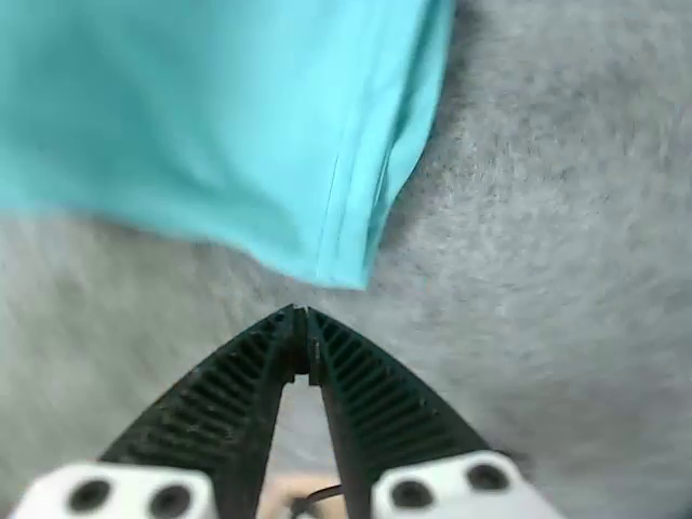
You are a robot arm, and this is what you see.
[INFO] distance camera to the spot at (562, 256): 226 mm
[INFO] the spot at (502, 464) distance from lens: 78 mm
[INFO] the spot at (237, 436) observed depth: 87 mm
[INFO] depth at the spot at (348, 130): 205 mm
[INFO] closer to viewer the spot at (537, 416) vs the spot at (406, 52): the spot at (406, 52)
[INFO] the spot at (502, 464) distance from the spot at (348, 130): 154 mm
